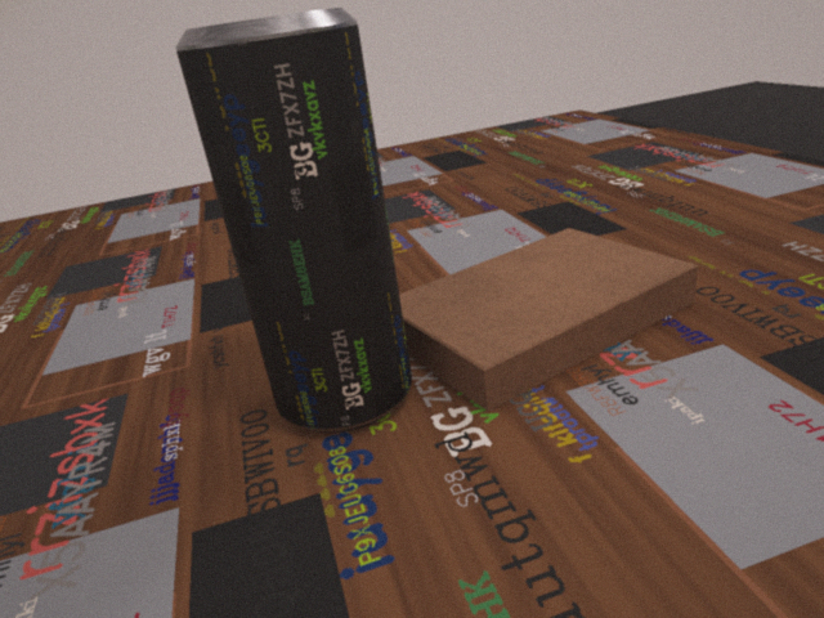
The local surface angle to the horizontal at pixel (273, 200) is 90 degrees.
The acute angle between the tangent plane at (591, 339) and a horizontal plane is 90 degrees.
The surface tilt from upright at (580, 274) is 90 degrees.
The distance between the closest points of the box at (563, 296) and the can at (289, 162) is 0.3 inches.
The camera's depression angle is 27 degrees.
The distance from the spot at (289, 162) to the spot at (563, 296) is 5.1 inches.
